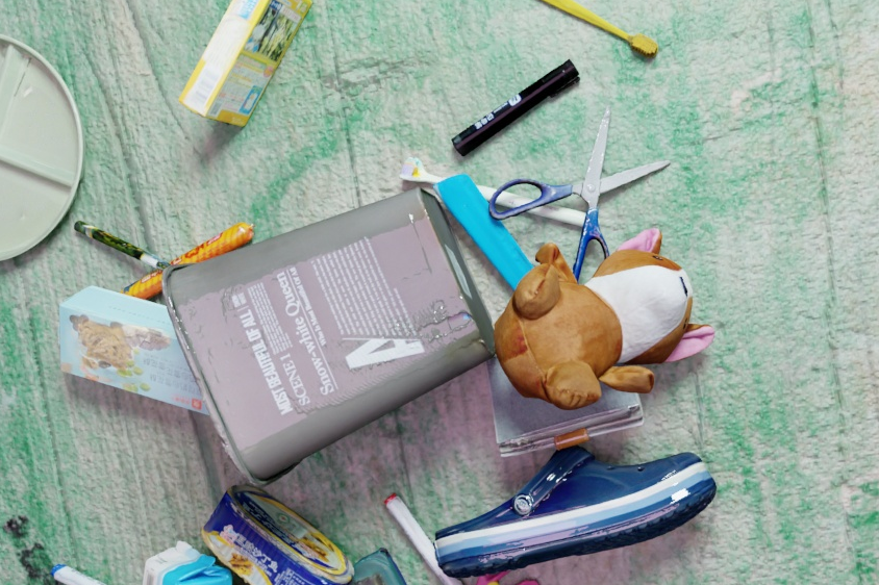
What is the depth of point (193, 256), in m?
0.92
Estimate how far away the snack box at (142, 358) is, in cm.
90.8
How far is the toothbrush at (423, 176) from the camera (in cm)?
87.6
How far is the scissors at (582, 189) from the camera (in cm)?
85.3
